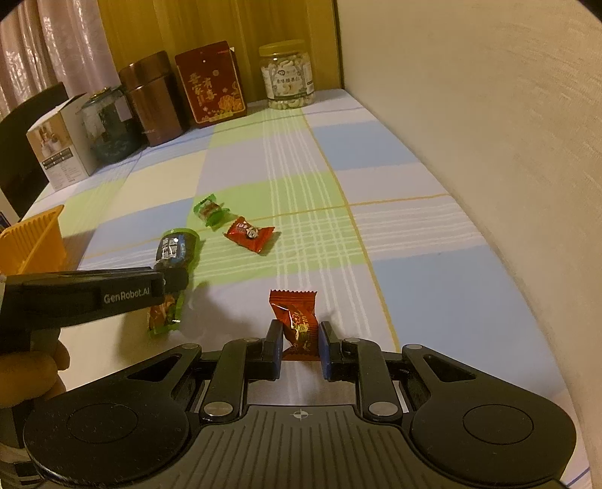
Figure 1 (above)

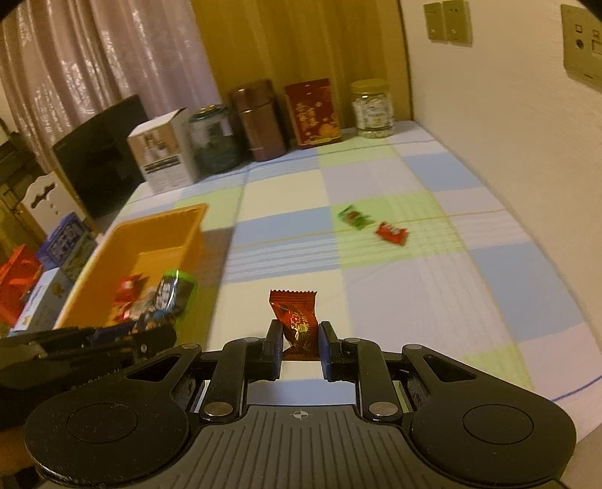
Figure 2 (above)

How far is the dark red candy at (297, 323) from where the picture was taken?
14.2 cm
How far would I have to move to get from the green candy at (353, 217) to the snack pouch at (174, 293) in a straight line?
28.4 cm
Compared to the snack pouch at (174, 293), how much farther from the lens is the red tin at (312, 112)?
37.7 cm
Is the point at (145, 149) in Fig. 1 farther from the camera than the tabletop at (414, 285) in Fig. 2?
yes
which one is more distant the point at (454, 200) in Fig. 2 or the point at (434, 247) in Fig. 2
the point at (454, 200) in Fig. 2
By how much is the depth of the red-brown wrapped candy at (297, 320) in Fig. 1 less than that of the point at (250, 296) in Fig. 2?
21.8 cm
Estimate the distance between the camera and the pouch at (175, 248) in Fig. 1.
24.6 cm
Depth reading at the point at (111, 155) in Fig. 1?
48.0 cm
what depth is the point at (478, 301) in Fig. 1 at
18.5 cm
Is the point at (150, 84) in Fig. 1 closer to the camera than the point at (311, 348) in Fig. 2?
no
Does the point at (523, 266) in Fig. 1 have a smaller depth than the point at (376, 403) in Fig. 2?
no
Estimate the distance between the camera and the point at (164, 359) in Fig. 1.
7.7 cm
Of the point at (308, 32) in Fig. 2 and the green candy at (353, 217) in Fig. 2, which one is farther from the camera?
the point at (308, 32) in Fig. 2
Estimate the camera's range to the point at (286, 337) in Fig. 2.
13.9 cm
